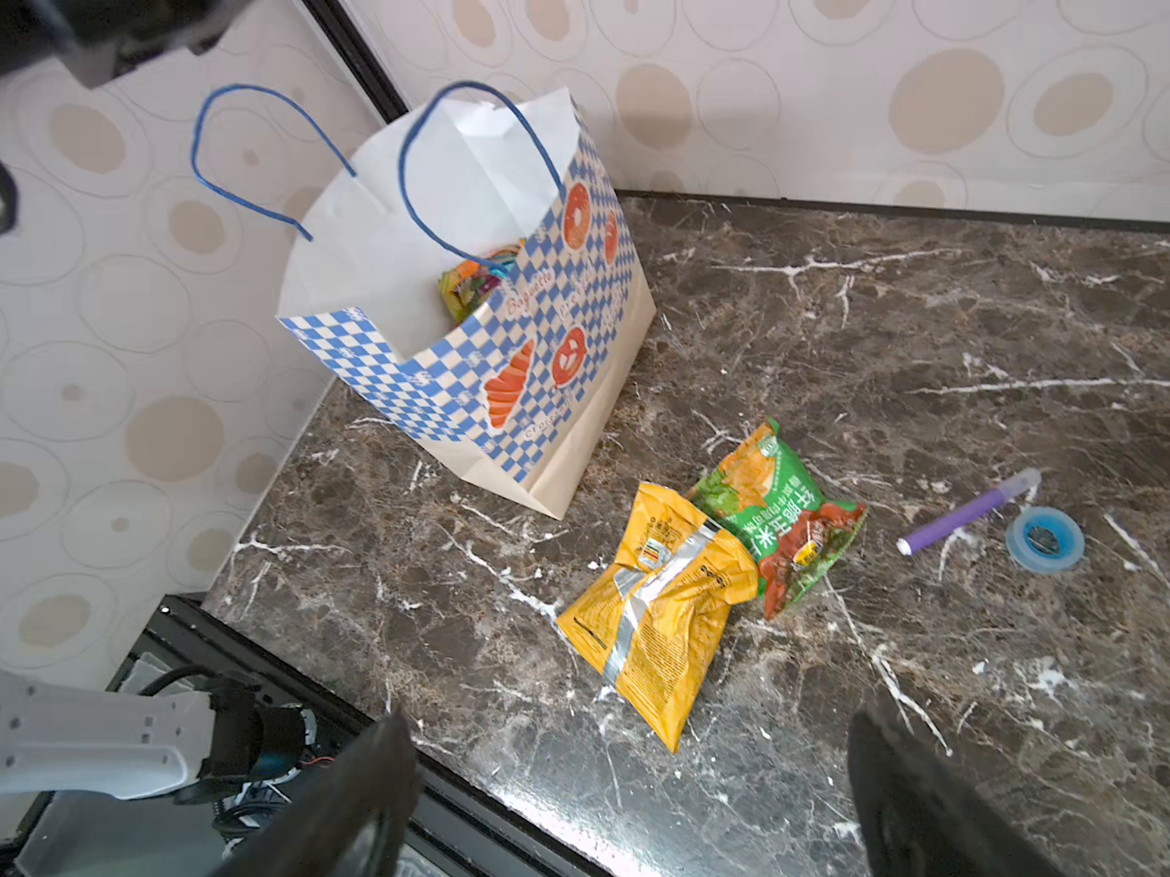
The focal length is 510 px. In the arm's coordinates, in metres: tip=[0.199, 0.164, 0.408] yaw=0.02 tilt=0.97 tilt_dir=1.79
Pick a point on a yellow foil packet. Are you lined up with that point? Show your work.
Yellow foil packet: pixel (643, 626)
Spot straight below the gripper: (763, 735)
Gap right in the picture ≈ -0.087 m
Gap up in the picture ≈ 0.077 m
Picture right, in the arm's axes = (cos(yaw), sin(yaw)) = (cos(0.02), sin(0.02)) = (1.000, 0.020)
Picture up, in the arm's axes = (-sin(yaw), cos(yaw)) = (-0.020, 1.000)
Move = gap right * picture right + gap up * picture up = -0.087 * (1.000, 0.020) + 0.077 * (-0.020, 1.000) = (-0.089, 0.075) m
Goal = tip + move = (0.199, 0.164) + (-0.089, 0.075) = (0.110, 0.239) m
Length of the move = sqrt((-0.089)^2 + 0.075^2) = 0.116 m
Lined up (within 0.02 m)? 0.116 >= 0.02, so no
